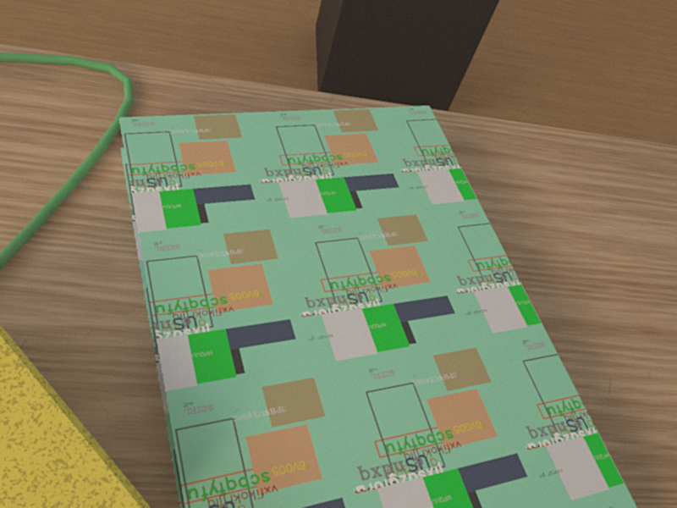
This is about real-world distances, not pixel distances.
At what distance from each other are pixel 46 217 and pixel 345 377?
4.76 inches

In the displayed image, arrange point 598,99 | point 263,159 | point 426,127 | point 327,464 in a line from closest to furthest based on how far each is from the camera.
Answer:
point 327,464 → point 263,159 → point 426,127 → point 598,99

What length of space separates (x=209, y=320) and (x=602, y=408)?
5.78 inches

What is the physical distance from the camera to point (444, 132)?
319 millimetres

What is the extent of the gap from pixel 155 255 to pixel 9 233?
0.06 meters

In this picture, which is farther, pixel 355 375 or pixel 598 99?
pixel 598 99

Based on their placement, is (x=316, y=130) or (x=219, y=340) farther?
(x=316, y=130)

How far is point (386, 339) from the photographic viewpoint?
223 mm

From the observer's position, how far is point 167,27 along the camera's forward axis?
5.373 ft

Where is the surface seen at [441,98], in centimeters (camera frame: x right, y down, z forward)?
(24.7, -37.4, 161.8)

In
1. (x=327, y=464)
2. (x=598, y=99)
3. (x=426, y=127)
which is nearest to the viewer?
(x=327, y=464)

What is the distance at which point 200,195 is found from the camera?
242mm

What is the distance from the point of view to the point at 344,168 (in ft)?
0.87

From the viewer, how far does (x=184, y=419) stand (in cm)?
19.2

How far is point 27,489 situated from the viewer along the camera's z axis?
0.15 m

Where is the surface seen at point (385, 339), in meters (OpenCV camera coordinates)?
(0.016, 0.028, 0.223)

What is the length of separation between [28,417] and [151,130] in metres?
0.13

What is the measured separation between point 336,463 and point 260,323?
5.0cm

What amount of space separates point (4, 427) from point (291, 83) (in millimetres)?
1527

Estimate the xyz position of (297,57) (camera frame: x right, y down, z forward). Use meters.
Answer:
(-0.103, -0.492, 1.683)

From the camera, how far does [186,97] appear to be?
294 mm

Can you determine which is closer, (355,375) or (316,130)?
(355,375)

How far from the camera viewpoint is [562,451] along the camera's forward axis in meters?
0.21
